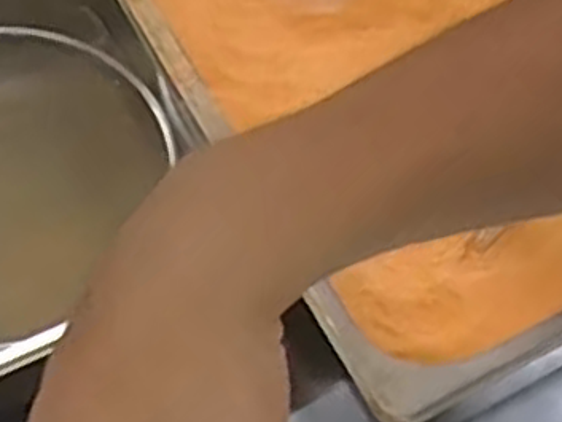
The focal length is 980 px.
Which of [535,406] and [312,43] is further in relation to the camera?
[312,43]

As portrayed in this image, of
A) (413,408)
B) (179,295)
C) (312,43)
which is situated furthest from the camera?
(312,43)

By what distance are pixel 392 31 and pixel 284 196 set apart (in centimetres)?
52.4

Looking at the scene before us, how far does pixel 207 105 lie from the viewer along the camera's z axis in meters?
0.56

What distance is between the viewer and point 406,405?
461 mm

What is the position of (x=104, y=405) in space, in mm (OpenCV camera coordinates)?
(-48, 53, 274)

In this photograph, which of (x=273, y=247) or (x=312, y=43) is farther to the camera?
(x=312, y=43)

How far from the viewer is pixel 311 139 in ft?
0.89

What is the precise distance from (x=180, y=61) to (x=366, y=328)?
0.20 m

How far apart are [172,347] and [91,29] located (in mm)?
497

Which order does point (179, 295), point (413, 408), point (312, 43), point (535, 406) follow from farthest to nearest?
point (312, 43), point (535, 406), point (413, 408), point (179, 295)

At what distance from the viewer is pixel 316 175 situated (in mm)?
274

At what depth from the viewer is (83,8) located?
0.72 meters

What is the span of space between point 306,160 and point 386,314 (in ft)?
1.22

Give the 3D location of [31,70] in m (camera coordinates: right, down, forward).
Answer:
(-0.174, -0.099, 0.705)

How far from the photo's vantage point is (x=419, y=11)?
0.77m

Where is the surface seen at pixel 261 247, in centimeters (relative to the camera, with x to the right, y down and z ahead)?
(-0.5, 1.0, 27.5)

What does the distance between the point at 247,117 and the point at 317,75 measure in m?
0.07

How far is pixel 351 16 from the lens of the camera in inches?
30.16

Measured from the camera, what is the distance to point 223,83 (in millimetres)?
704

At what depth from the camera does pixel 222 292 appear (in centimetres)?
27.3
